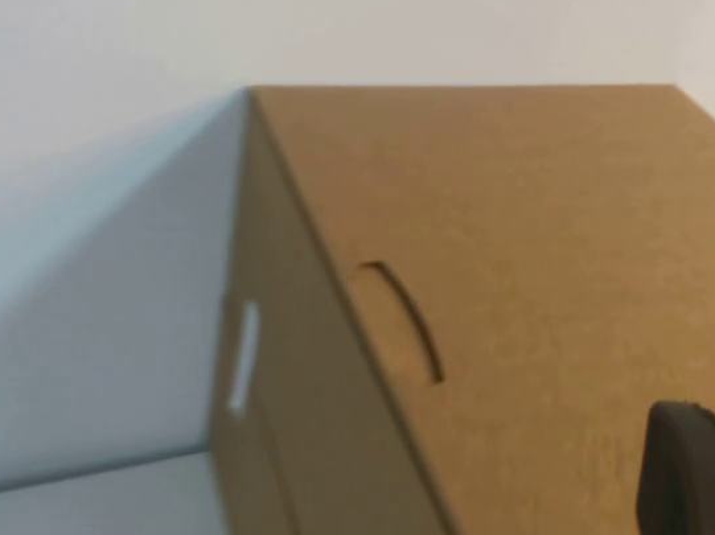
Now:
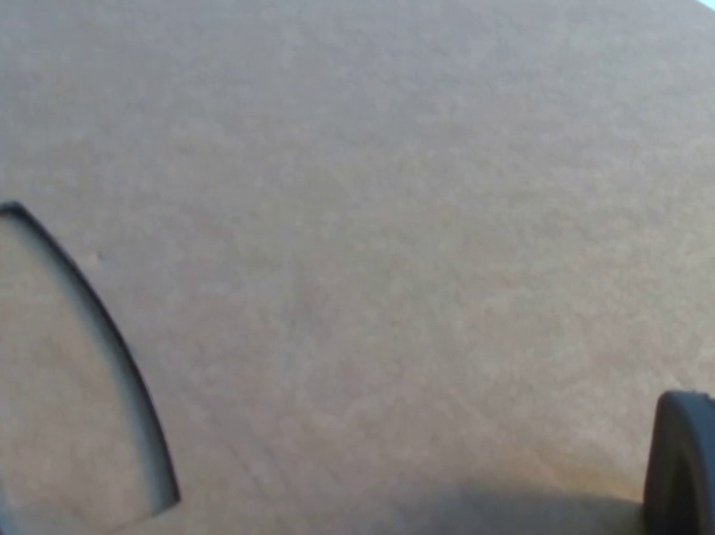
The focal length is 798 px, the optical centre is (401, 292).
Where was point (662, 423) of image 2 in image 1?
on the gripper
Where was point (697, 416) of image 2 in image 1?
on the gripper
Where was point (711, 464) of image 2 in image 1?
on the gripper
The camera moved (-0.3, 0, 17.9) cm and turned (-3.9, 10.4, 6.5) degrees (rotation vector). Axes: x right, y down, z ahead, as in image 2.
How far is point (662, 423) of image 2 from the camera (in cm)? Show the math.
Match in image 1: it moves with the camera, so can't triangulate
Estimated depth ~ 11.7 cm
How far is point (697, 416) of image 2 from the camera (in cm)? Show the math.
Match in image 1: it moves with the camera, so can't triangulate
Estimated depth ~ 10.5 cm
